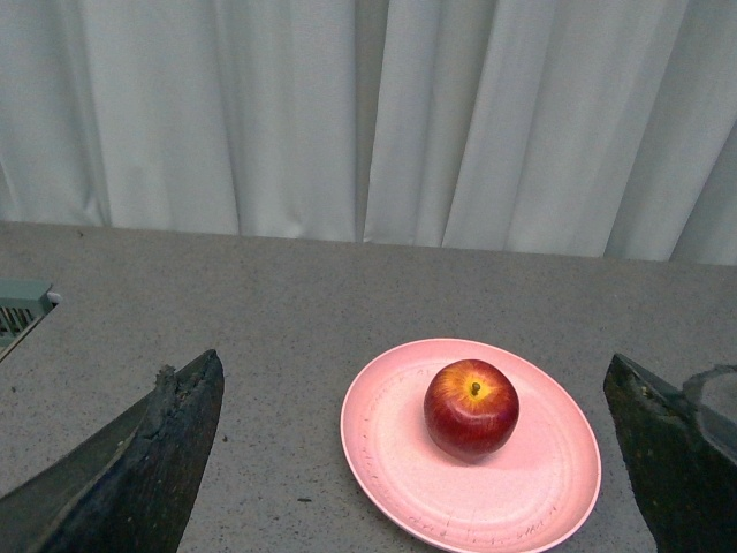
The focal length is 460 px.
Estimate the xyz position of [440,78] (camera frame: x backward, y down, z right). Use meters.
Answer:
(-0.611, -0.273, 0.097)

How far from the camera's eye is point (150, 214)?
734 millimetres

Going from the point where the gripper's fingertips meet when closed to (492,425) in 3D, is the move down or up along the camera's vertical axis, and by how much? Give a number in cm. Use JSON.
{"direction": "down", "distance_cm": 9.5}

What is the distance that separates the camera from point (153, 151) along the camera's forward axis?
673 mm

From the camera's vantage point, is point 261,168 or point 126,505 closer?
point 126,505

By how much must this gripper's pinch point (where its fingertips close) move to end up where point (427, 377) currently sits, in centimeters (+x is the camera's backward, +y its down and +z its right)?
(-37.5, 7.9, 5.2)

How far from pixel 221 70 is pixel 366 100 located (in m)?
0.199

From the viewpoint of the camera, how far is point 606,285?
677mm

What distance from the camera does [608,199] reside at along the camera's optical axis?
68.5cm

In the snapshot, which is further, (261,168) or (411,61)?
(261,168)

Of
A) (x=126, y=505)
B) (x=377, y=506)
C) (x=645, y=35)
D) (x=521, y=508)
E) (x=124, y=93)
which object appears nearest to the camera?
(x=126, y=505)

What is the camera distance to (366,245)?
738mm

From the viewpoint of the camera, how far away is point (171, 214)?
2.405ft

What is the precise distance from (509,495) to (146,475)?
1.214 ft

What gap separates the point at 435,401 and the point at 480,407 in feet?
0.120

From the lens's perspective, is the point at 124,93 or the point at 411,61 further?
the point at 124,93

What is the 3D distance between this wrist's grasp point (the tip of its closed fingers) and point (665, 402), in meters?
0.048

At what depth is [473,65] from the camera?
1.977 feet

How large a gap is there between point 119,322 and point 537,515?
490mm

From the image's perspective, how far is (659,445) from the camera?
8.2 centimetres

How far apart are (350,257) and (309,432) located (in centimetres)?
33.1

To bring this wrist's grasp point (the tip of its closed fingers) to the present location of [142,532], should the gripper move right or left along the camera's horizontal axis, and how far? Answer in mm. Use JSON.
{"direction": "left", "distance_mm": 45}

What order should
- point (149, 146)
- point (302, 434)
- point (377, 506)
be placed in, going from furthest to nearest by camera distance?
point (149, 146)
point (302, 434)
point (377, 506)

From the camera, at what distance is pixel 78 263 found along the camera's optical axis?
0.653 m

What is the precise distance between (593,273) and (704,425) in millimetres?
695

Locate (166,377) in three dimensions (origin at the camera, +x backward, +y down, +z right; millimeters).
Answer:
(-87, 18, -38)

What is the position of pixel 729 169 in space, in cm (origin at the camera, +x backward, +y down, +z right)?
(-67.8, -16.9, 53.8)
